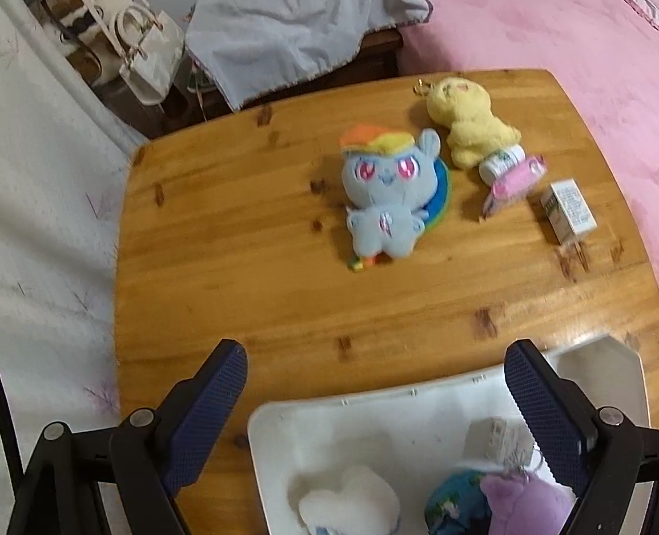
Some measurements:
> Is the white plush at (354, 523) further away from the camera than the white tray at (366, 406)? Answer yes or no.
no
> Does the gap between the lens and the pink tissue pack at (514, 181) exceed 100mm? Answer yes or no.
yes
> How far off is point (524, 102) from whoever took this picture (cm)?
around 38.0cm
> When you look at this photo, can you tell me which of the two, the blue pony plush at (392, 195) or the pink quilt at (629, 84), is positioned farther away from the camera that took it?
the pink quilt
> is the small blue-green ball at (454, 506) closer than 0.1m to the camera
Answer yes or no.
no
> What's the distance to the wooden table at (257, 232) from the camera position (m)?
around 0.382m
